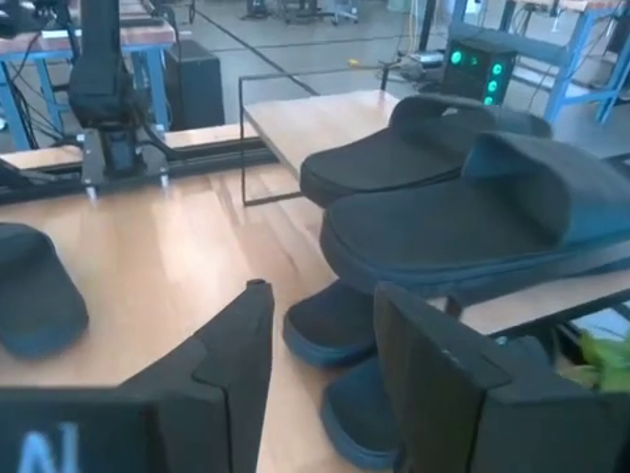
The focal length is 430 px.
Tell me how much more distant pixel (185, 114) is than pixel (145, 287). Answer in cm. Roughly 194.6 centimeters.
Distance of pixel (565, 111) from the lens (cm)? Roughly 336.6 centimeters.
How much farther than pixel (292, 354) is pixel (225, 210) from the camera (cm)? Roughly 19.7 centimeters.
